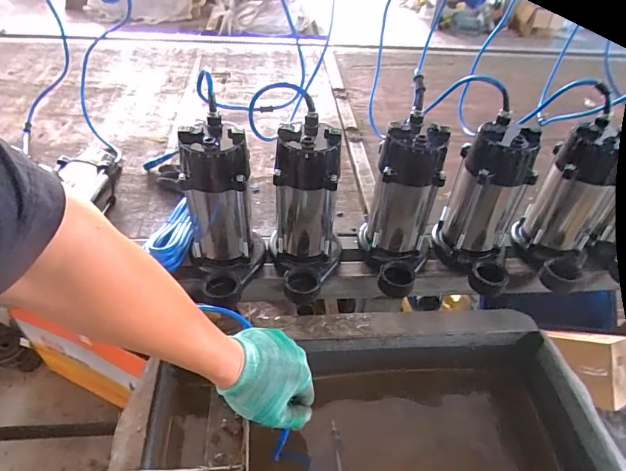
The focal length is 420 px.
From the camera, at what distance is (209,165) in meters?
0.527

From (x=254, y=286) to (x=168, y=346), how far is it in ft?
1.018

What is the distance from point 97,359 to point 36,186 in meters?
1.001

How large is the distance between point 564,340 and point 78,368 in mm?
1377

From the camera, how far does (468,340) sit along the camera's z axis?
0.624m

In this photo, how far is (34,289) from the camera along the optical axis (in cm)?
28.9

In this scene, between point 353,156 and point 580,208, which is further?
point 353,156

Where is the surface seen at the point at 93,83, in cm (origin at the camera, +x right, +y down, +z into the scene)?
(-61.7, -42.7, 119.0)

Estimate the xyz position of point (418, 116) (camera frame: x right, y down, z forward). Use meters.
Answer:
(0.149, -0.167, 0.595)

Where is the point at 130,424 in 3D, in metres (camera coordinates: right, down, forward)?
(-0.214, 0.222, 0.497)

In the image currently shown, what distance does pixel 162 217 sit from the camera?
2.524 ft

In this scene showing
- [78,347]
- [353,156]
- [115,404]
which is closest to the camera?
[353,156]

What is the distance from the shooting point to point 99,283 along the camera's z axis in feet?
0.980

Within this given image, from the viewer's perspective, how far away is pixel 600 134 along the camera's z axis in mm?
595

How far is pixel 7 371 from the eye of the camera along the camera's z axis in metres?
1.294

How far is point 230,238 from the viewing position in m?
0.755

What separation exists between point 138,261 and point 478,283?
0.521 meters

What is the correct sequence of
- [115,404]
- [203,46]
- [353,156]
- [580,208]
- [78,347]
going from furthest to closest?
[203,46], [115,404], [78,347], [353,156], [580,208]

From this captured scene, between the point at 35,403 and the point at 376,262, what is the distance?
3.655 ft

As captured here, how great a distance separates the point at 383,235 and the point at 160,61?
988 millimetres

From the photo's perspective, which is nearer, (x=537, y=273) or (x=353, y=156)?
(x=537, y=273)

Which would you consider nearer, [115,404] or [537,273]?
[537,273]

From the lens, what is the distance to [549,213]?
676 mm
